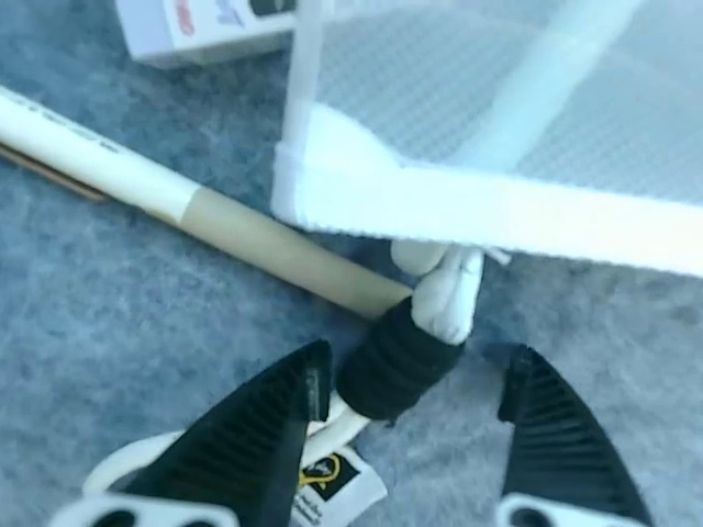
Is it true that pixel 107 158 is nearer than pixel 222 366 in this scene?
Yes

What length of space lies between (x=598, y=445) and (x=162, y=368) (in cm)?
10.1

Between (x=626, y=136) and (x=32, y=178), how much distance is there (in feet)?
0.431

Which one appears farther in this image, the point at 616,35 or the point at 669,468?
the point at 669,468

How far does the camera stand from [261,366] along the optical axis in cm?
12.6

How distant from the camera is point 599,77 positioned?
10.3cm

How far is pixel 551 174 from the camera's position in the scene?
0.108 meters

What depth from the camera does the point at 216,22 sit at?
8.9 cm

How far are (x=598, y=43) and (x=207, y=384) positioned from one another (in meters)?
0.119

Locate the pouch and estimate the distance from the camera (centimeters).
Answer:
[494, 132], 10.6 centimeters

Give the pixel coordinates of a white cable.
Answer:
(445, 295)

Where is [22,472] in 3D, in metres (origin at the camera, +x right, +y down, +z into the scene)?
(-0.095, 0.058, 0.137)

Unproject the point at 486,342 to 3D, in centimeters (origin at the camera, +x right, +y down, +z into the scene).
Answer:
(3.0, 1.9, 12.2)

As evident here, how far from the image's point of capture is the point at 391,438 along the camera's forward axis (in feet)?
0.431

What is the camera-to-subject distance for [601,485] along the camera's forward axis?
8.2 centimetres

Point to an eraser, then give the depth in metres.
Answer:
(203, 27), 0.089 metres

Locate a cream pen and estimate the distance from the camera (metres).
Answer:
(220, 214), 0.108 metres

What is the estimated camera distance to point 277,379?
4.21 inches

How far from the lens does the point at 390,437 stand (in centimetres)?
13.1

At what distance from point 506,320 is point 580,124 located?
47 mm
